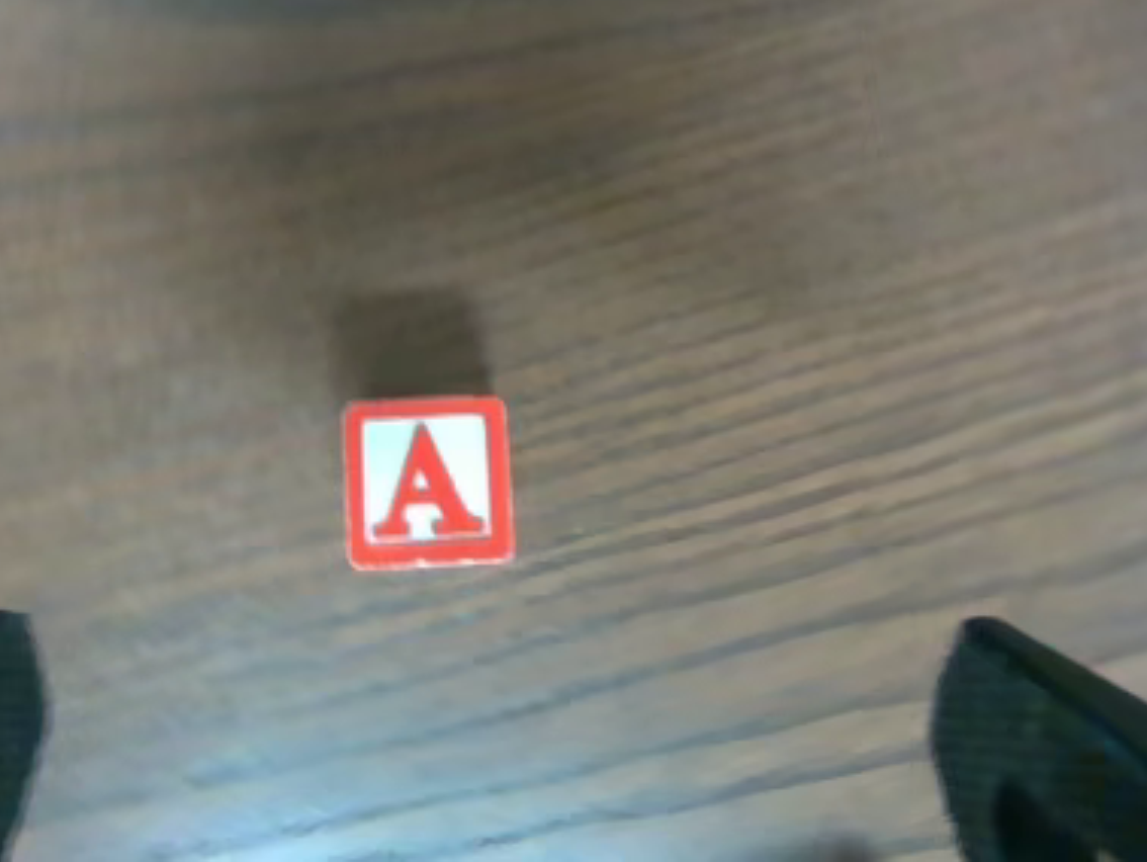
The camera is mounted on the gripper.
(1) How far into the scene is the block located at (x=429, y=471), counting from the camera? A rough figure will do.
Solution: 180 millimeters.
(2) How wide is the block located at (x=429, y=471) from the gripper's point of view? A rough figure will do.
Solution: 30 millimeters.
